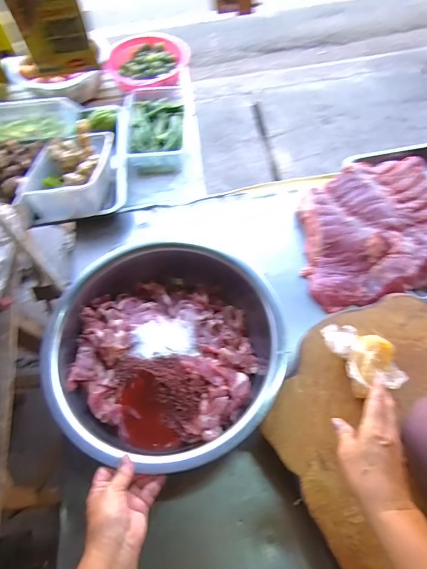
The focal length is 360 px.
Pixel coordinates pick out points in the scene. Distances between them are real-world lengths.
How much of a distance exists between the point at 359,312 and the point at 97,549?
493mm

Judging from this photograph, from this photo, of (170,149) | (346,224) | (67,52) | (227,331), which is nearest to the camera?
(67,52)

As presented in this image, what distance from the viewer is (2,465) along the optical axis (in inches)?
19.00

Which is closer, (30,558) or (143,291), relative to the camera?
(143,291)

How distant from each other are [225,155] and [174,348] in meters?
1.614

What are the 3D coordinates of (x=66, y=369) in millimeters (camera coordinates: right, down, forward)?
(-243, 141, 599)

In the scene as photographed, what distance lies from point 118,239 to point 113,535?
1.997 ft

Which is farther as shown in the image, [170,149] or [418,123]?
[418,123]

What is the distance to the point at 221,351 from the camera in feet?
2.040

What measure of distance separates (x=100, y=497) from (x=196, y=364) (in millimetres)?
225

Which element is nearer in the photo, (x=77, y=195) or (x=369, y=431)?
(x=369, y=431)

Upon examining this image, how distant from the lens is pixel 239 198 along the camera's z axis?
87.1 centimetres

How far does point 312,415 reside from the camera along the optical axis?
55.0 cm

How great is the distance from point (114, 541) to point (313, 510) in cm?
26.3

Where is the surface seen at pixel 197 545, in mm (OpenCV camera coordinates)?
(-25, 402, 557)

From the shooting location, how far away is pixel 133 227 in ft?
2.804

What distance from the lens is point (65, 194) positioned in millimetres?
750

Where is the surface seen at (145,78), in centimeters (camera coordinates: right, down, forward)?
(-18.7, -56.6, 99.3)

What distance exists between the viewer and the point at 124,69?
1.037 m

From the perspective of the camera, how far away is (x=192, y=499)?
0.583 m

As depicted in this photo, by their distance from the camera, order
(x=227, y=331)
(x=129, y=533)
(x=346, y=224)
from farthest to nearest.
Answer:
(x=346, y=224)
(x=227, y=331)
(x=129, y=533)

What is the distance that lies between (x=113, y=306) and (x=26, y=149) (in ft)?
1.583

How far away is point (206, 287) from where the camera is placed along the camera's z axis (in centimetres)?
71.1
